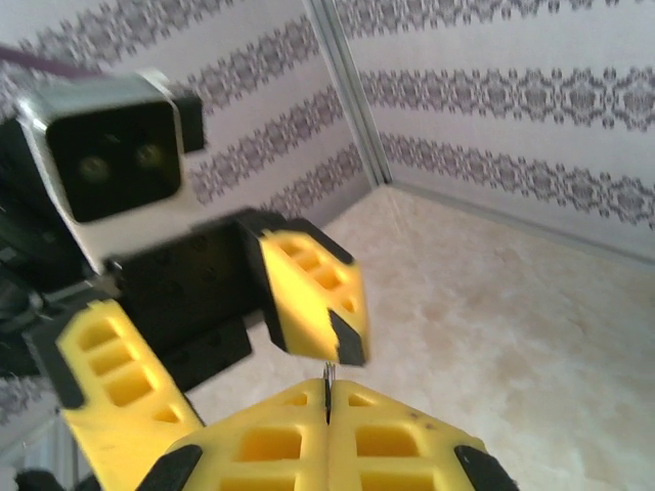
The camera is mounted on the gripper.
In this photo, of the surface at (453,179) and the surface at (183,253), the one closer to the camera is the surface at (183,253).
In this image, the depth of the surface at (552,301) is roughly 0.519 metres.
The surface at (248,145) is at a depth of 0.765 metres.
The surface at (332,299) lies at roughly 0.144 metres from the camera.
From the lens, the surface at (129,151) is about 0.139 metres away.
